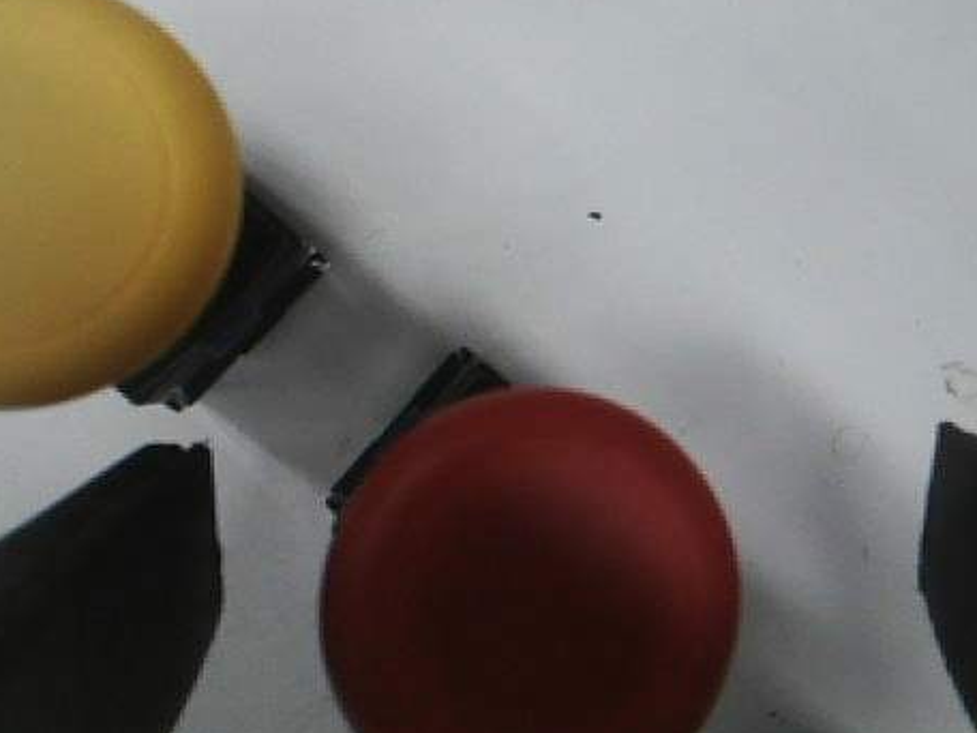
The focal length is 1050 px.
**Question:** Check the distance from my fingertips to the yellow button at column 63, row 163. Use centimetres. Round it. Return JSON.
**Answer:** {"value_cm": 7}

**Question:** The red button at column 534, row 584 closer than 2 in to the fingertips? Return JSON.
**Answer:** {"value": true}

